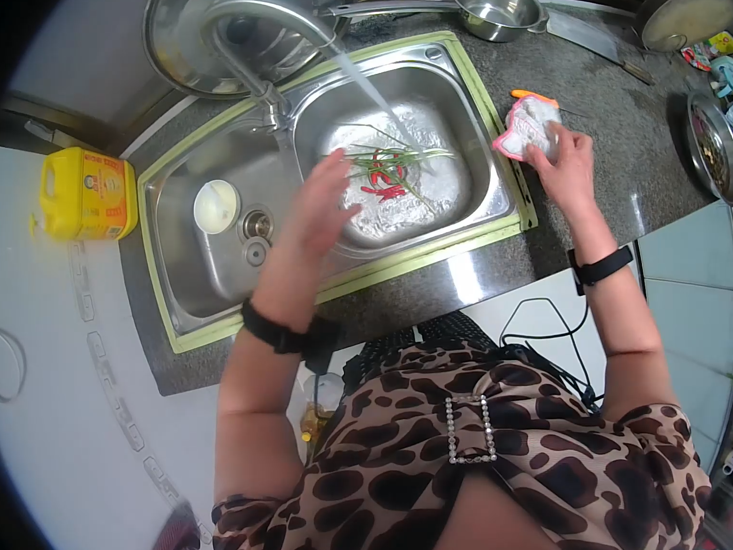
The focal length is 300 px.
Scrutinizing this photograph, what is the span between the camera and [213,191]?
0.66 meters

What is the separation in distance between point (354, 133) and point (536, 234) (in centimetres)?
43.5

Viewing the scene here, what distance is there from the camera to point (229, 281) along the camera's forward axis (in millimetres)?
691

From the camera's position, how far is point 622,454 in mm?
110

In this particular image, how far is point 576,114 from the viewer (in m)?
0.39

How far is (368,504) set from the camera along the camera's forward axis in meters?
0.15

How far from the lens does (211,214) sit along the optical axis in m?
0.66

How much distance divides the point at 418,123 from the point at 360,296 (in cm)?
39.9

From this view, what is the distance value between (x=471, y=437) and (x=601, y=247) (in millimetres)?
268

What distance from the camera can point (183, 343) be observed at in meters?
0.53

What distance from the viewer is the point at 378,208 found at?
24.23 inches

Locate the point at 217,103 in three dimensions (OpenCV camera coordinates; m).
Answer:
(-0.337, -0.362, 0.498)

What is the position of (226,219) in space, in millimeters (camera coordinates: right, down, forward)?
(-354, -135, 670)

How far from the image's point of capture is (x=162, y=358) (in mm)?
552

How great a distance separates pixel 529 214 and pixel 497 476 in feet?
1.35

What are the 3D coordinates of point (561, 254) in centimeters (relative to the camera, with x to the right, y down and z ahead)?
(33.0, -3.7, 42.5)

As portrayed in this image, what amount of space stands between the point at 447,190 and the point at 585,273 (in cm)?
35.4

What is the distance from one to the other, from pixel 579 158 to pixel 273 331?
426 millimetres
